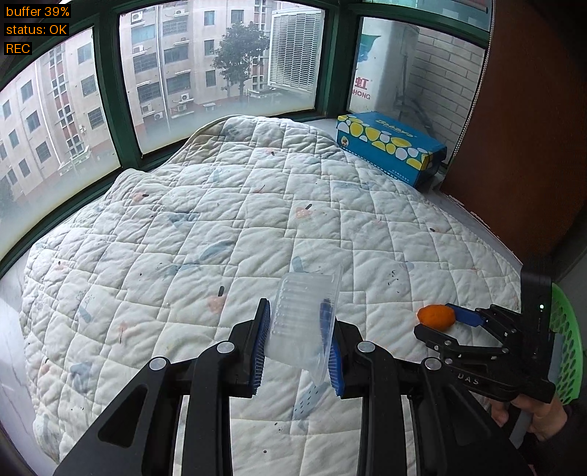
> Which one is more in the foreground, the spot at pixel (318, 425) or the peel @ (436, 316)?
The spot at pixel (318, 425).
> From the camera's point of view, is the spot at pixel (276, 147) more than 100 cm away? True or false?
False.
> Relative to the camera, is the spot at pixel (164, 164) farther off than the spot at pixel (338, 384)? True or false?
True.
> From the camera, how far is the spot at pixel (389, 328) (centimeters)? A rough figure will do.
23 cm.
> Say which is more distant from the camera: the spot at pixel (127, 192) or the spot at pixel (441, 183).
The spot at pixel (441, 183).
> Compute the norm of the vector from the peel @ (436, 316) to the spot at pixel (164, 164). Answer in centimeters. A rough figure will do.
57 cm.
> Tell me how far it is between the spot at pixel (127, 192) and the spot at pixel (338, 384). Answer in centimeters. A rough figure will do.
45 cm.
